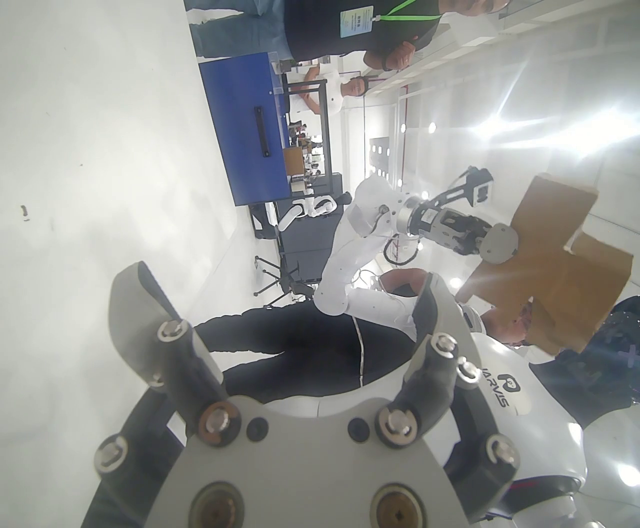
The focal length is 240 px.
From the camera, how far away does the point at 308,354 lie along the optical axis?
902 mm

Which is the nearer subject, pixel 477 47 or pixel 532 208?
pixel 532 208

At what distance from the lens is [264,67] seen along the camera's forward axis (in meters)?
0.65

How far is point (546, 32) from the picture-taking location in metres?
3.53

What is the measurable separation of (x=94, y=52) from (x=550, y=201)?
0.60 m

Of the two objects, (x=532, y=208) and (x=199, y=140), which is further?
(x=199, y=140)

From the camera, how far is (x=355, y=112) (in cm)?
659.1

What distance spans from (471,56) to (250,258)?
636.1cm

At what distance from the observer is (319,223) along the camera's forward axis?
4.35m

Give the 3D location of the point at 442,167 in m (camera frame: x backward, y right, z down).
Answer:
(-5.726, 3.224, -2.358)

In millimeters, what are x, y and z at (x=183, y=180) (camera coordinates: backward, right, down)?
(-405, -219, -144)

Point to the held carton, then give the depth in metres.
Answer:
[550, 259], 0.308 metres

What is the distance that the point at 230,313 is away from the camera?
2266 mm

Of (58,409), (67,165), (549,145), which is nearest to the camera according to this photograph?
(58,409)

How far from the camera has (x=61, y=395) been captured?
166 millimetres

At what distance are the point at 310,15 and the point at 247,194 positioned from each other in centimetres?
77.7

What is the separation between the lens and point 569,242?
297mm

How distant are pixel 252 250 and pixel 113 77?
3.19 metres
